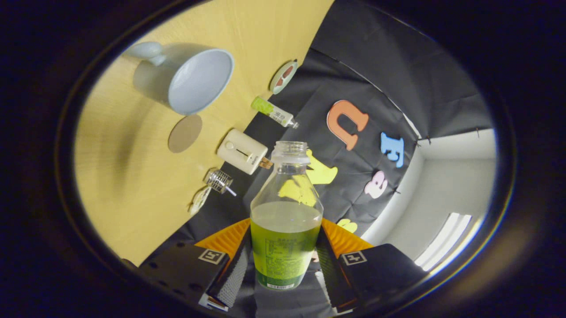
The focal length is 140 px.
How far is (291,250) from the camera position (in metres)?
0.090

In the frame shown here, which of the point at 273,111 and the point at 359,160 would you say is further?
the point at 359,160

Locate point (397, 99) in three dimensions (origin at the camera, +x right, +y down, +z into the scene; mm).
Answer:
(955, -622, 815)

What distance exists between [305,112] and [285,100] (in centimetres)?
14.7

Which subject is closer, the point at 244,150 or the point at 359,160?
the point at 244,150

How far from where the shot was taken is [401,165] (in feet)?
3.425

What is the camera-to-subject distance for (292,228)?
3.58 inches

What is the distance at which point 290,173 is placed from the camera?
0.107 m

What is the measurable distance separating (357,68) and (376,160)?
0.864 meters

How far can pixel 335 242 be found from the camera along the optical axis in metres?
0.085

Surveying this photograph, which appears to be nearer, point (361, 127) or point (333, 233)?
point (333, 233)

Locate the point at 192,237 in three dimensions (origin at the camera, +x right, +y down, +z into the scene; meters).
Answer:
(-0.702, 0.642, 0.721)

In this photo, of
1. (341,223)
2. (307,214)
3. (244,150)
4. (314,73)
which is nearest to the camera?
(307,214)

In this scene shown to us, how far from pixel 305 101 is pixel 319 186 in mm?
624

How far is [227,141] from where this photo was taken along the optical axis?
0.497m

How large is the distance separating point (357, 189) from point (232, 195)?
89.3 cm

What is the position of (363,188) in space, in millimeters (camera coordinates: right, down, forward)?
(606, 244, 993)

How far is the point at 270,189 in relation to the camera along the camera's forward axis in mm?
107

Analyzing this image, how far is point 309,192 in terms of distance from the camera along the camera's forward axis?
106mm

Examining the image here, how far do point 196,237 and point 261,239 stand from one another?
1.109 meters

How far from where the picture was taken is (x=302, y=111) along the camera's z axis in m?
0.800

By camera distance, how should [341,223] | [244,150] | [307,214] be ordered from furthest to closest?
[341,223]
[244,150]
[307,214]

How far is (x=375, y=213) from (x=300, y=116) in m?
1.182
